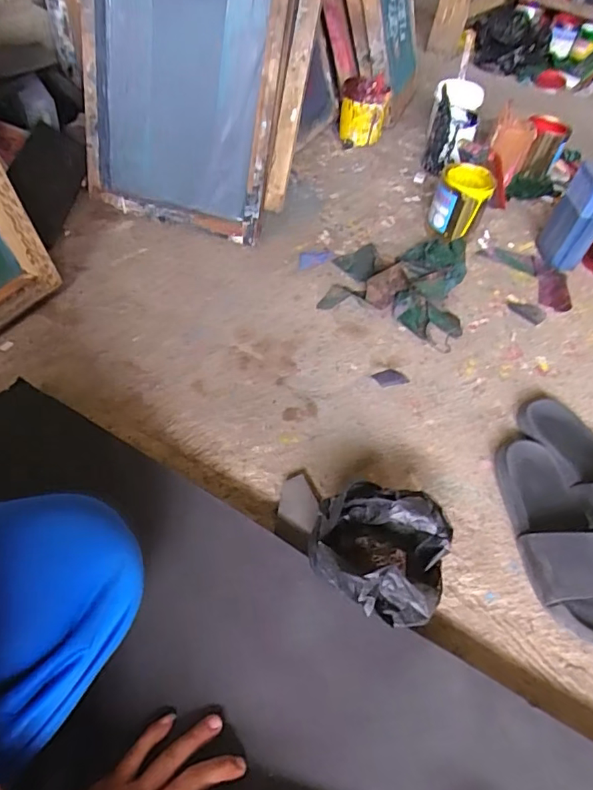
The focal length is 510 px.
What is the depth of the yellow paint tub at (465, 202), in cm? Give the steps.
Edges: (477, 165), (444, 240)
Physical size ≈ 17.0 cm
Size in pixels = √((477 - 444)² + (240 - 165)²) = 82 px
Distance = focal length · physical size / size in pixels = 510 · 17.0 / 82 = 105.7 cm
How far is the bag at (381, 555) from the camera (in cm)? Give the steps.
Edges: (391, 488), (391, 626)
Physical size ≈ 15.8 cm
Size in pixels = 626 - 488 = 138 px
Distance = focal length · physical size / size in pixels = 510 · 15.8 / 138 = 58.4 cm
